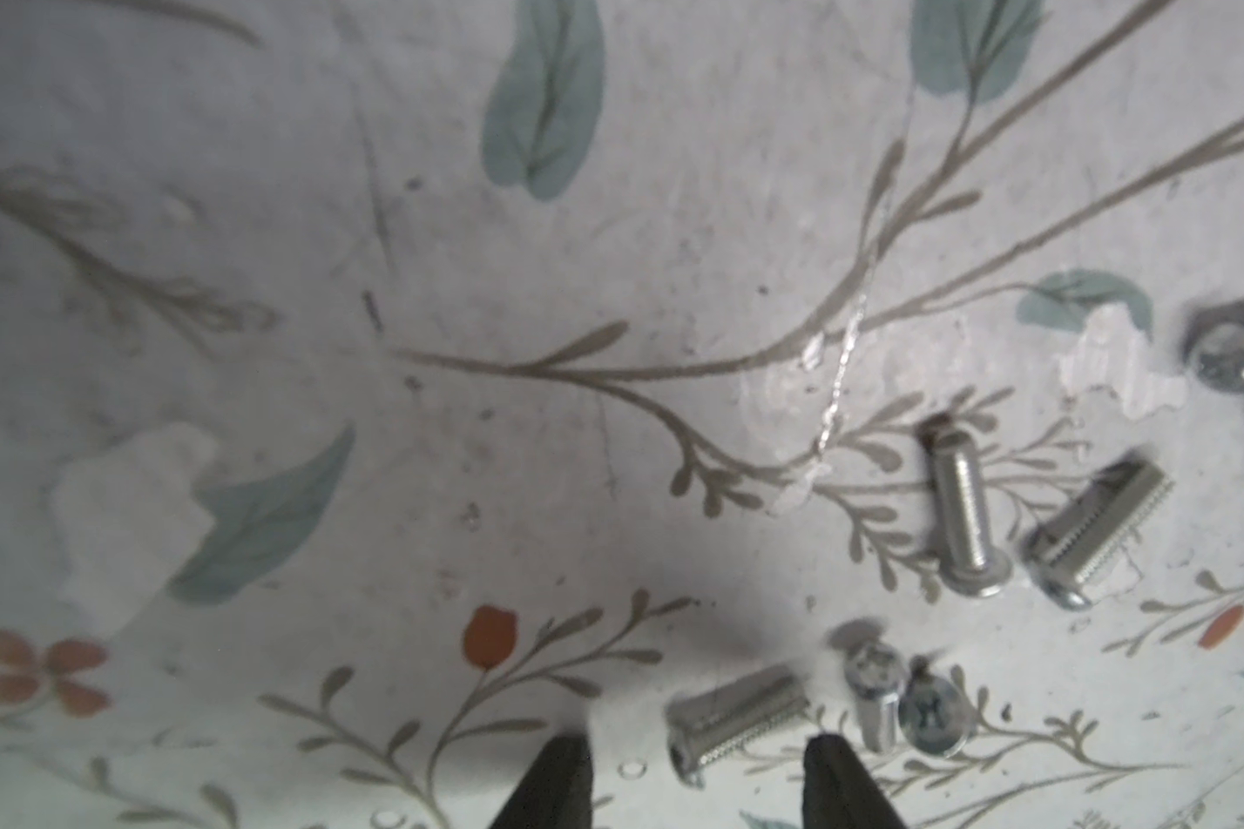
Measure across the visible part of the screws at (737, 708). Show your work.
Real size ≈ 2.4 cm
Endpoints: (669, 754), (793, 671)
Size in the image = √((793 − 669)² + (754 − 671)²) = 149 px
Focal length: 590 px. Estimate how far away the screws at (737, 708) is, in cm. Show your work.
Distance from the camera = focal length × real size ÷ size in the image = 590 × 2.4 ÷ 149 = 9.5 cm
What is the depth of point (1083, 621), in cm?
10.6
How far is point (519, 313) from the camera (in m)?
0.066
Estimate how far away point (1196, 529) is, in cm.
10.0
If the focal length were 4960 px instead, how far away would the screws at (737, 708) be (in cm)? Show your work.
Distance from the camera = focal length × real size ÷ size in the image = 4960 × 2.4 ÷ 149 = 79.9 cm
